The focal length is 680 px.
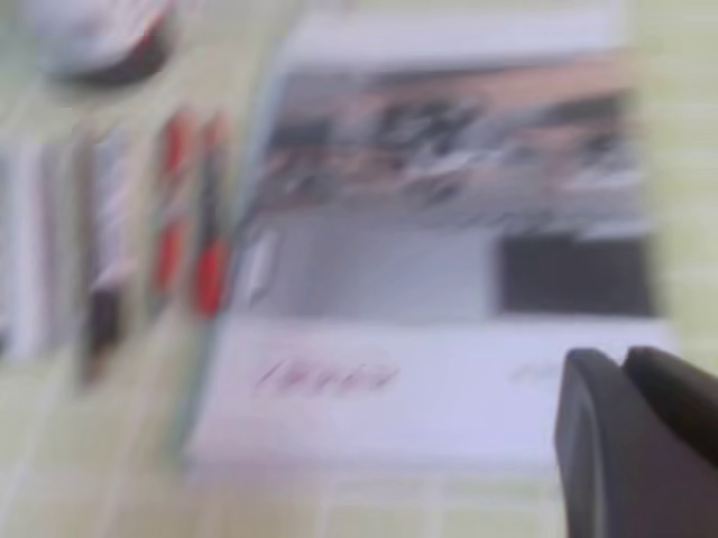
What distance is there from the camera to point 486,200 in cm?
36.6

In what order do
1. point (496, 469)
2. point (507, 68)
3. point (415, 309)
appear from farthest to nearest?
point (507, 68), point (415, 309), point (496, 469)

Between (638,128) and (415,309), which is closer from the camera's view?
(415,309)

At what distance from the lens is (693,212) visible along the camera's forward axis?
1.214 feet

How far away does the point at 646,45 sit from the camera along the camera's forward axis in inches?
17.61

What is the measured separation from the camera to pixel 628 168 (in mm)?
370

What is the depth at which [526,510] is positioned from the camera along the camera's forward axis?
0.935 ft

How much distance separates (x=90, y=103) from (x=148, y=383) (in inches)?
8.63

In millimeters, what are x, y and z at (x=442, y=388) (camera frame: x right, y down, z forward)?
(43, 45, 307)

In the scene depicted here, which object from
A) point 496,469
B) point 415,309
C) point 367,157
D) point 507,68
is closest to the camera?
point 496,469

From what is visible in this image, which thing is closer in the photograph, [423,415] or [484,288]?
[423,415]

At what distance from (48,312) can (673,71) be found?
397 millimetres

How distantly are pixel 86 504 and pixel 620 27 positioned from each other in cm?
42.9

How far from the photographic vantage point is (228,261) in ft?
1.201

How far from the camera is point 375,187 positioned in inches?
14.87

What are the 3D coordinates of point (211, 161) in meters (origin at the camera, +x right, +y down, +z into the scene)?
(-0.082, -0.077, 0.415)

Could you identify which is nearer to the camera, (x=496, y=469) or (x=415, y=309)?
(x=496, y=469)

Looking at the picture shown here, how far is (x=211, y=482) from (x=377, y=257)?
135 mm

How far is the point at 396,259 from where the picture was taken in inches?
13.72

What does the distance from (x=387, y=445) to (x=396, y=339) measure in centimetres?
5.1

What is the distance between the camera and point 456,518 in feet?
0.935

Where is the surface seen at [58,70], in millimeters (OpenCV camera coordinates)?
(-181, -138, 433)

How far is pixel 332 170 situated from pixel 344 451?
164mm
